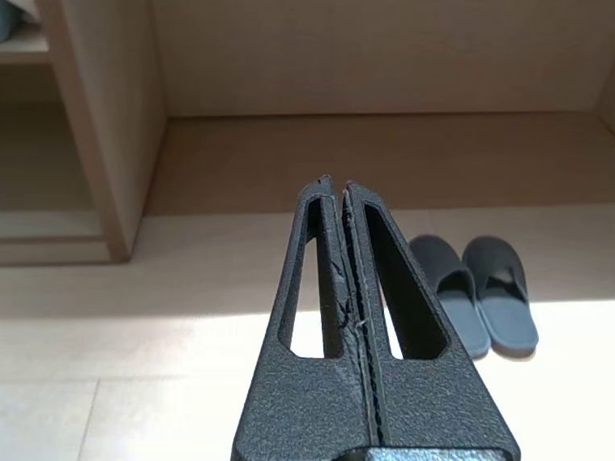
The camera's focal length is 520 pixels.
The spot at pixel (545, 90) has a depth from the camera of 1393 mm.
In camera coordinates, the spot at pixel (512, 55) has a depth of 1321 mm.
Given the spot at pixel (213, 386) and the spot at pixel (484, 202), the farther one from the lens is the spot at pixel (484, 202).
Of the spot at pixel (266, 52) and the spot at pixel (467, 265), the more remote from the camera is the spot at pixel (266, 52).
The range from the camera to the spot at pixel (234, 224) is 1089 mm.
